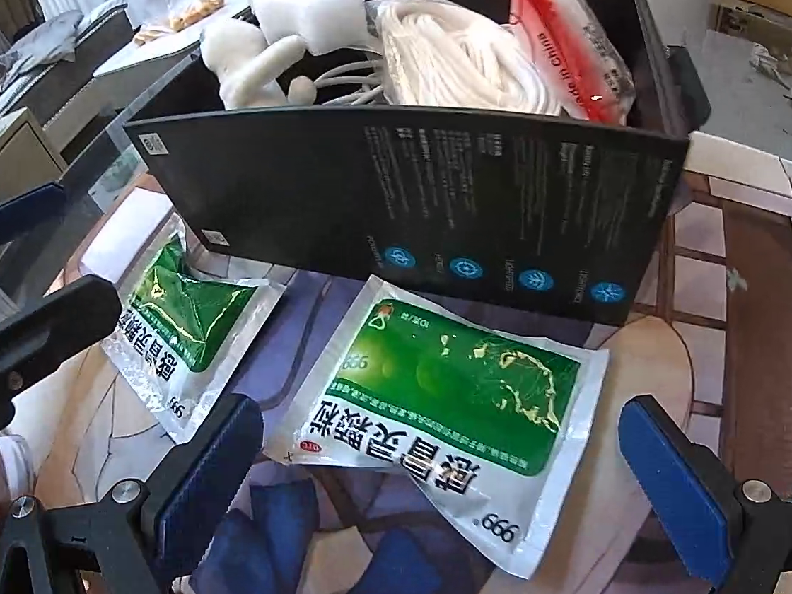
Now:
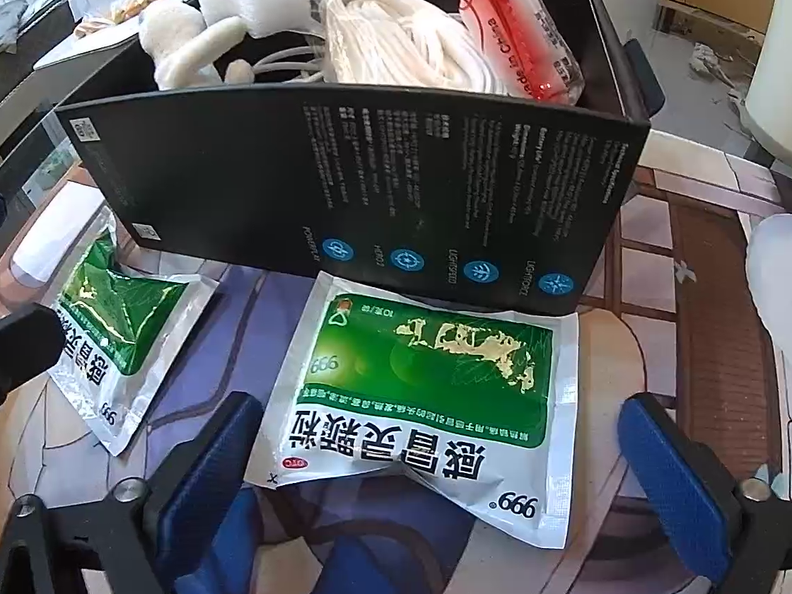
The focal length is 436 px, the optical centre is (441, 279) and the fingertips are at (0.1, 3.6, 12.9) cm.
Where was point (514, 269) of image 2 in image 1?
[567, 277]
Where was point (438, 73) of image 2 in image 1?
[493, 86]
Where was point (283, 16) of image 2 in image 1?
[340, 34]
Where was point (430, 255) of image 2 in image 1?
[487, 264]
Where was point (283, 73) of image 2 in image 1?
[344, 87]
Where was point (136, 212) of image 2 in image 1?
[205, 219]
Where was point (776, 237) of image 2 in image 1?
out of view
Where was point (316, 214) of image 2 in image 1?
[379, 224]
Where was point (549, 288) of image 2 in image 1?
[601, 297]
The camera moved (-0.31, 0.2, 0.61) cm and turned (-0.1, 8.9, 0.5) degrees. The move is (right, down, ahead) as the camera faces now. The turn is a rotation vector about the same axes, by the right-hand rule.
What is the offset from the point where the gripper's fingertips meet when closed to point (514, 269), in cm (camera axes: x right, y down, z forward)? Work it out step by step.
In image 1: (567, 277)
Lens distortion: too large to triangulate
Depth ≈ 11.7 cm
Right of the camera = (x - centre x) * depth / focal length = (514 - 441) * 11.7 / 436 = 2.0 cm
Down from the camera = (y - centre y) * depth / focal length = (269 - 279) * 11.7 / 436 = -0.3 cm
Offset = (right, down, depth) - fingertips = (2.0, -0.3, 11.7) - (0.1, 3.6, 12.9) = (1.9, -3.9, -1.2) cm
Would the fingertips close on that exact spot? no
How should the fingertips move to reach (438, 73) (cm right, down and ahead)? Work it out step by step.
In image 1: (493, 86)
Lens distortion: too large to triangulate
Depth ≈ 12.5 cm
Right of the camera ≈ -0.1 cm
Down from the camera ≈ -6.4 cm
Offset = (right, down, depth) - fingertips = (-0.1, -6.4, 12.5) - (0.1, 3.6, 12.9) = (-0.2, -10.0, -0.4) cm
Would the fingertips close on that exact spot? no
